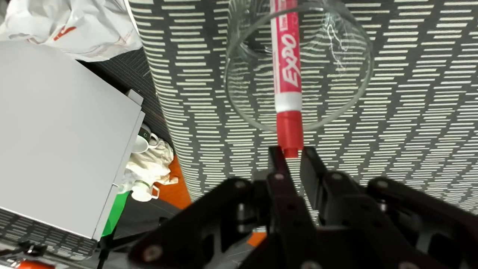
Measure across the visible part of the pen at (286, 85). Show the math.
Real span: about 1.7 cm
Edges: (274, 86), (301, 84)
Span in pixels = sqrt((301 - 274)^2 + (86 - 84)^2) = 27 px
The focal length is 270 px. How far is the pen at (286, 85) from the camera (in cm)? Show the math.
Depth = focal length * real span / span in pixels = 270 * 1.7 / 27 = 17.0 cm
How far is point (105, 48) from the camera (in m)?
0.723
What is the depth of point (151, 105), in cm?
96.8
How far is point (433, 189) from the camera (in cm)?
39.2
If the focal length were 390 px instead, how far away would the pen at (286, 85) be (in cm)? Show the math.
Depth = focal length * real span / span in pixels = 390 * 1.7 / 27 = 24.6 cm
